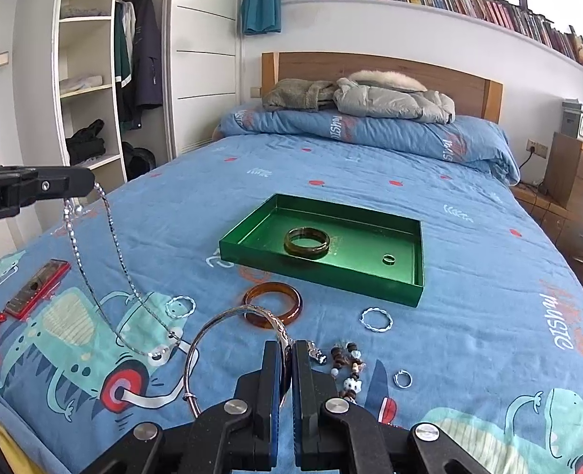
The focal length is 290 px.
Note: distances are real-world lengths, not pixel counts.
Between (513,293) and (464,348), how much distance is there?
197mm

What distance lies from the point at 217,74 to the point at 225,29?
14.41 inches

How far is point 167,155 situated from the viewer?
1.578 metres

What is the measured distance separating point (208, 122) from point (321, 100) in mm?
796

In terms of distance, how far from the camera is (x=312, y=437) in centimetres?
6.0

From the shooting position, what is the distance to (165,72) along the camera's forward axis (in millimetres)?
1316

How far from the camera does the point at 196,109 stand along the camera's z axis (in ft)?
5.277

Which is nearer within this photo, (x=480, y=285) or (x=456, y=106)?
(x=480, y=285)

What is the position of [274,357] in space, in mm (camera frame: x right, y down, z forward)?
(-6, 43, 98)

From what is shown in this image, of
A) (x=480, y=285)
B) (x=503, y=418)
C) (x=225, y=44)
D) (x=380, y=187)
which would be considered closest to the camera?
(x=503, y=418)

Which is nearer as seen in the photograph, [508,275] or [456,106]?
[508,275]

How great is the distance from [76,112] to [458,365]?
6.245 ft

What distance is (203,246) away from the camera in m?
0.476

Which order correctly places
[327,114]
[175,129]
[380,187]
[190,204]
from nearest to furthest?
[190,204], [380,187], [327,114], [175,129]

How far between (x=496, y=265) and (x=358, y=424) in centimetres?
55.1

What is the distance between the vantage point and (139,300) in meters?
0.363

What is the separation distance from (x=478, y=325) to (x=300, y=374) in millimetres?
353

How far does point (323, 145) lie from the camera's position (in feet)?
4.094

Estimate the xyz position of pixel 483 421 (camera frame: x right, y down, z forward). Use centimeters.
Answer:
(19.8, 17.8, 20.2)

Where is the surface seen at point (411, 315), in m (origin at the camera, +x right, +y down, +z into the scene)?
(0.155, 0.097, 0.341)

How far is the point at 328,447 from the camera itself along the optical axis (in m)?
0.057

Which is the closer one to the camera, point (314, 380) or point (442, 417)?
point (314, 380)

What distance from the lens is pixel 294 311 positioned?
13.32 inches
